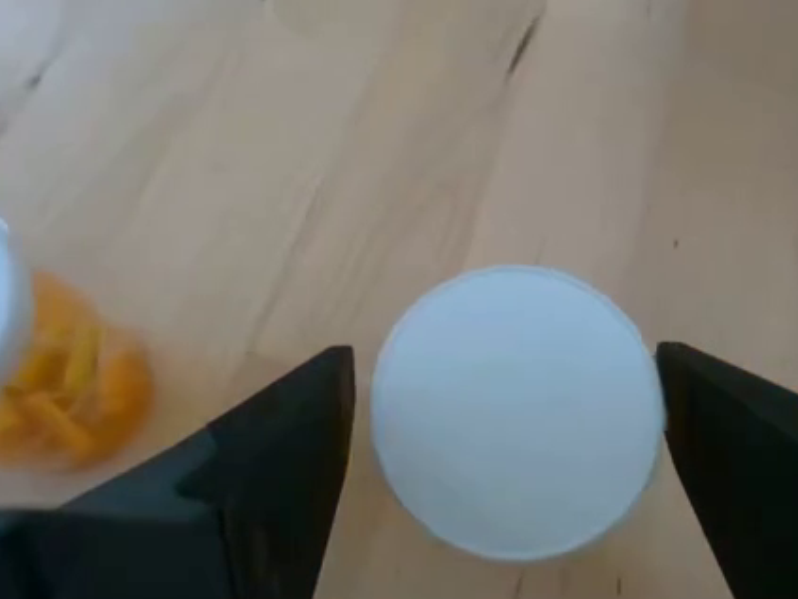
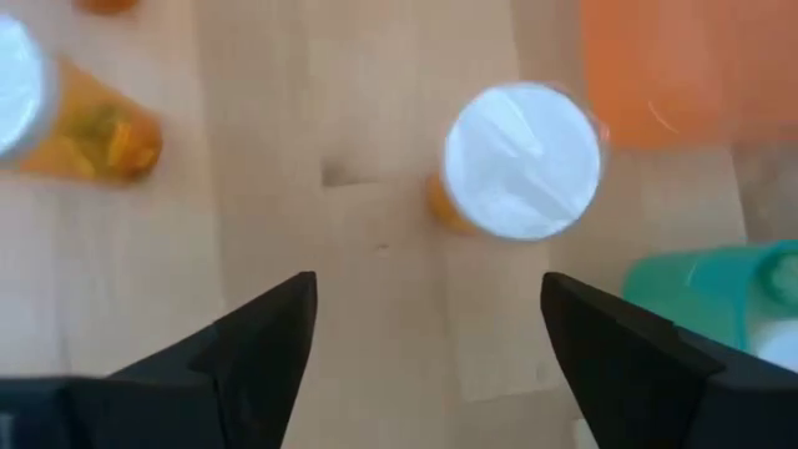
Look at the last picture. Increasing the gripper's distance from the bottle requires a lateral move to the right.
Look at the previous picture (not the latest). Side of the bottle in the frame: left.
